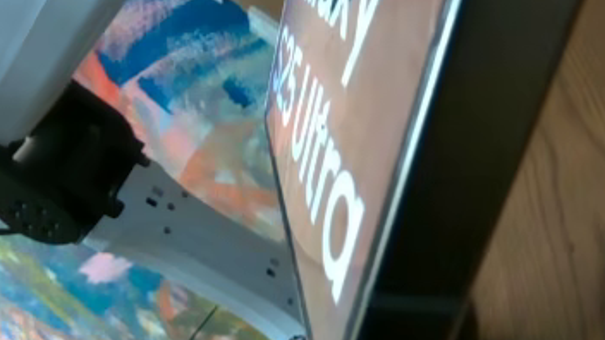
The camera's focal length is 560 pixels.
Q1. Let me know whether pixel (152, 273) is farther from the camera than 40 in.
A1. Yes.

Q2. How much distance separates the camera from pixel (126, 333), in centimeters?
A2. Approx. 151.9 cm.

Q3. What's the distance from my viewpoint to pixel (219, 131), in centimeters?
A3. Approx. 107.2 cm.

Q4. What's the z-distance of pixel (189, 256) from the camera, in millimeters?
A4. Approx. 408 mm.

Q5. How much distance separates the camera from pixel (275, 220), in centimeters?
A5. Approx. 119.6 cm.

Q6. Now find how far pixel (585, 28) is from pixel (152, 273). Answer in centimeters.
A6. Approx. 108.0 cm.

